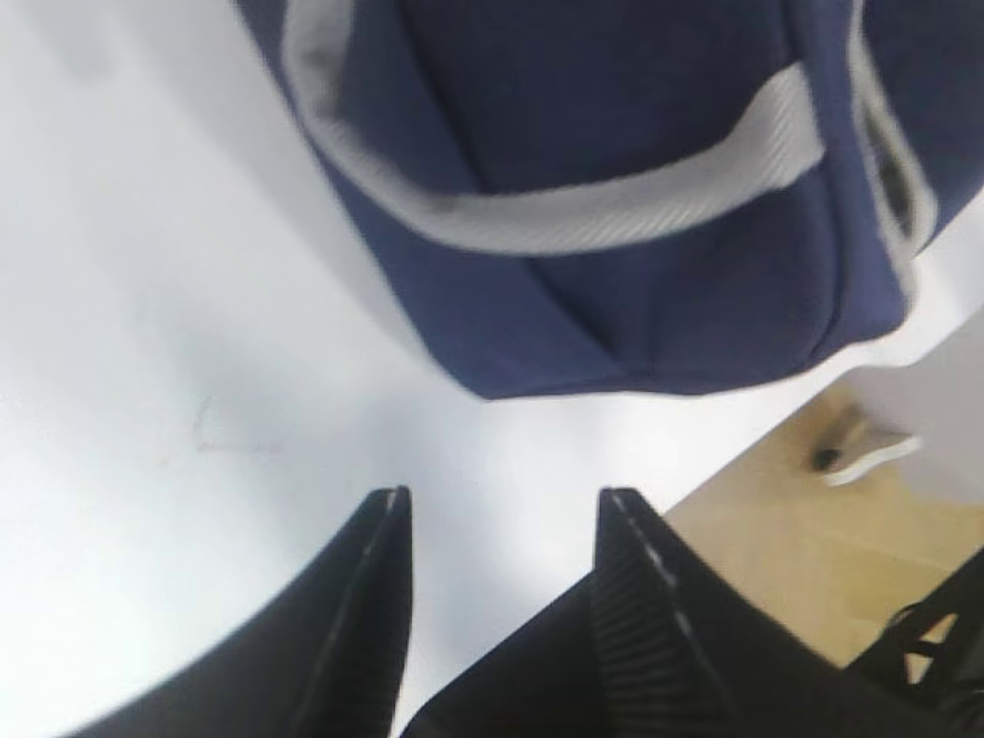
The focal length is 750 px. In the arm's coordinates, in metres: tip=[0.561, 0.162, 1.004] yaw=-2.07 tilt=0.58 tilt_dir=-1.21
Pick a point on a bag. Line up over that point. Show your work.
Bag: at (654, 196)
Going straight down, the gripper lands at: (294, 445)
Offset right in the image ≈ 0.051 m
Offset up in the image ≈ 0.070 m
Image right, in the arm's axes = (cos(yaw), sin(yaw)) = (cos(-2.07), sin(-2.07)) = (-0.479, -0.878)
Image up, in the arm's axes = (-sin(yaw), cos(yaw)) = (0.878, -0.479)
Move = offset right · image right + offset up · image up = 0.051 · (-0.479, -0.878) + 0.070 · (0.878, -0.479) = (0.037, -0.078) m
Goal = tip + move = (0.561, 0.162) + (0.037, -0.078) = (0.598, 0.084) m
Length of the move = √(0.037² + (-0.078)²) = 0.086 m
Lined up to begin with (within 0.02 m)? 0.086 ≥ 0.02, so no
